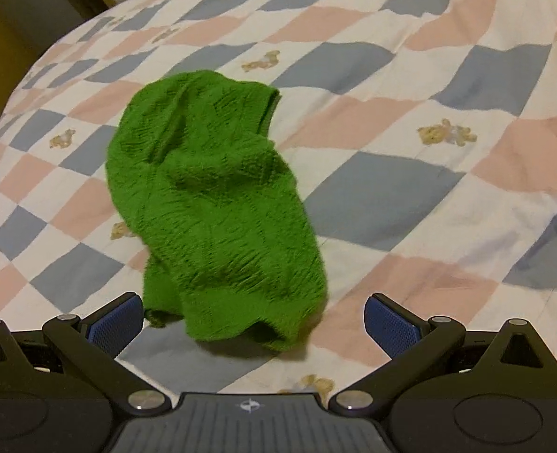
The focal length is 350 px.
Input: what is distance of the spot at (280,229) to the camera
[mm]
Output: 420mm from the camera.
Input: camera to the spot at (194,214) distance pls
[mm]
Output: The depth is 427mm.
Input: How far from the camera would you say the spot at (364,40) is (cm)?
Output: Approximately 54.1cm.
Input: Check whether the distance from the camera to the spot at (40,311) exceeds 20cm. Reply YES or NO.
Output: YES
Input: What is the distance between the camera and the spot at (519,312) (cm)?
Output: It's about 29.2cm away.
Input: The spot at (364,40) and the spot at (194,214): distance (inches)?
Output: roughly 16.4in
